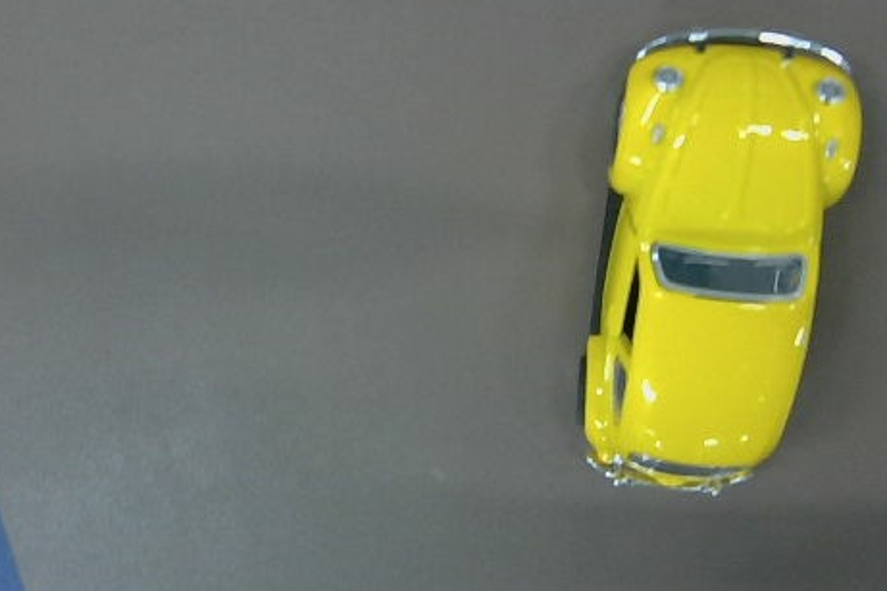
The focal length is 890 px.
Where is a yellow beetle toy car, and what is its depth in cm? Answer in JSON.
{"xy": [739, 120], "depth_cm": 17.7}
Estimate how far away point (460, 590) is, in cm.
26.8
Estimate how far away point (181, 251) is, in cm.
22.2
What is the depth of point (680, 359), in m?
0.19
